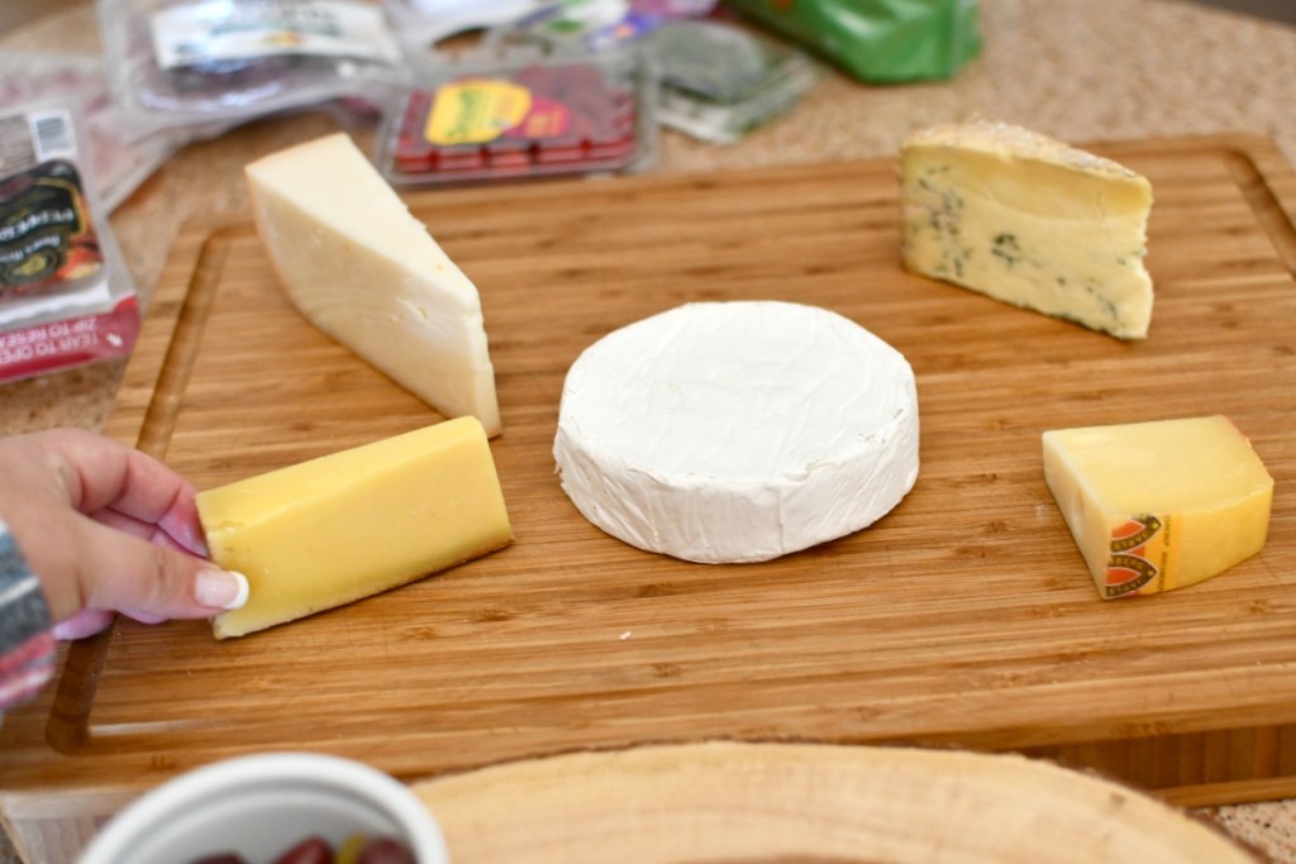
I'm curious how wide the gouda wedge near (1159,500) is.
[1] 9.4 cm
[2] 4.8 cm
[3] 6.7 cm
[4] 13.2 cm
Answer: [3] 6.7 cm
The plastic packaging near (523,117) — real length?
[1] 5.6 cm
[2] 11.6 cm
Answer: [2] 11.6 cm
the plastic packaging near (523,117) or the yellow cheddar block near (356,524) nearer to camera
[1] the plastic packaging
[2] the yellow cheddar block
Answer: [2] the yellow cheddar block
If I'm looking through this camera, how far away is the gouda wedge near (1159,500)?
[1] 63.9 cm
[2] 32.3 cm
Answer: [1] 63.9 cm
